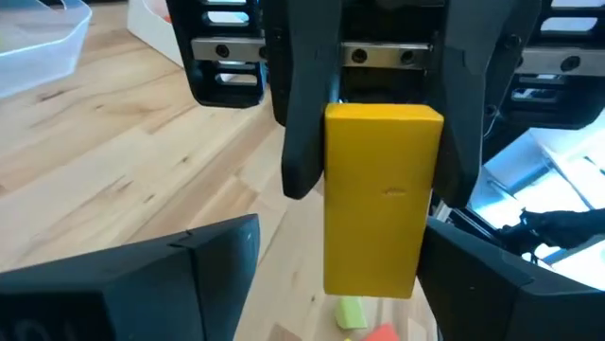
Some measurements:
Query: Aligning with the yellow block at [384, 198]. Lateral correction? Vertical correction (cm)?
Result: 1.2 to the right / 2.0 up
